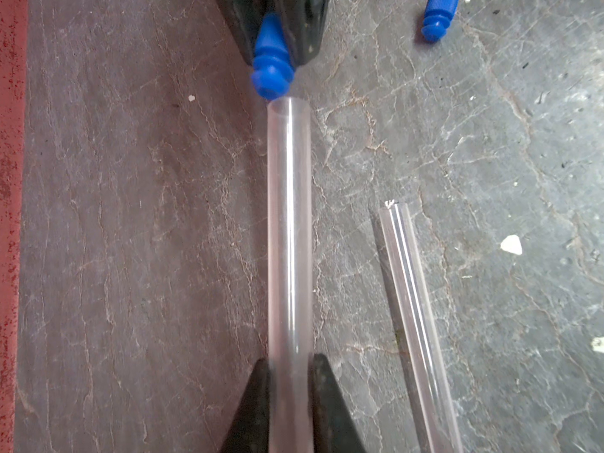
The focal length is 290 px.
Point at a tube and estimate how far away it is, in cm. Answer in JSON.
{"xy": [397, 224], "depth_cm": 16.1}
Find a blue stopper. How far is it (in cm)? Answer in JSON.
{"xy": [442, 4], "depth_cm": 15.1}
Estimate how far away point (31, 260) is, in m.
0.33
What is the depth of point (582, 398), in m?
0.12
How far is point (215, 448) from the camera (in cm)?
19.6
